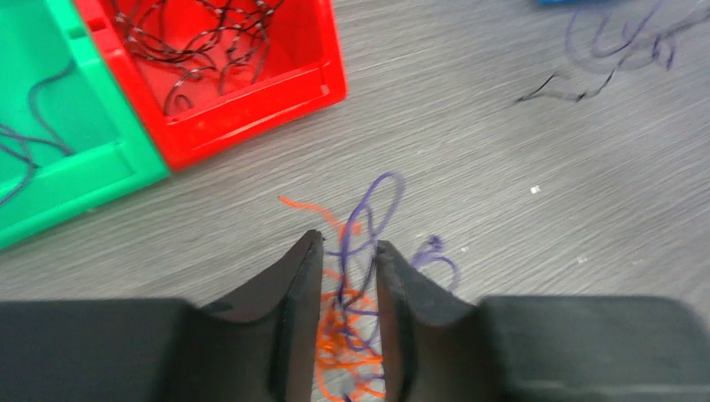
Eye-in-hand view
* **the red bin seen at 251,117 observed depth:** 21.5 cm
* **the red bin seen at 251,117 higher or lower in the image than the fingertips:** higher
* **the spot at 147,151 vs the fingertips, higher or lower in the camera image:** higher
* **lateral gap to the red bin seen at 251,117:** left: 5.8 cm
